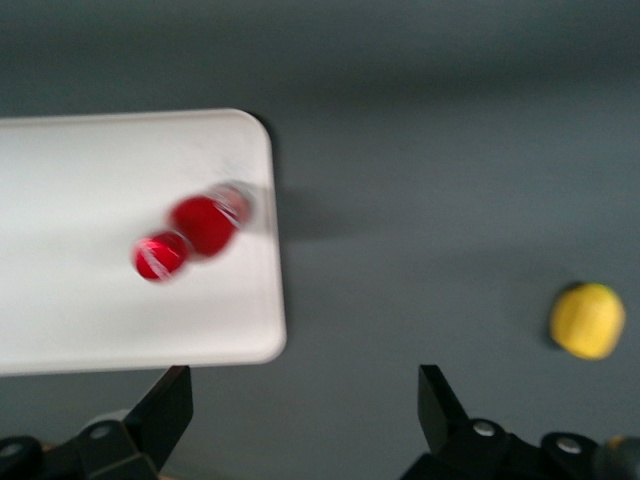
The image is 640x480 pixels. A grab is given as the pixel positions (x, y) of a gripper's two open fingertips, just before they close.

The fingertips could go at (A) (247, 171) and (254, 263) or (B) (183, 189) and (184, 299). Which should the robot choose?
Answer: B

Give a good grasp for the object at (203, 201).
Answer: [[162, 206], [213, 265]]

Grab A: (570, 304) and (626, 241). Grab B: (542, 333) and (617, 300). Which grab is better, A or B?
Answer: B

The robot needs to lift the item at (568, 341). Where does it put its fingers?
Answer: [[552, 344], [609, 286]]

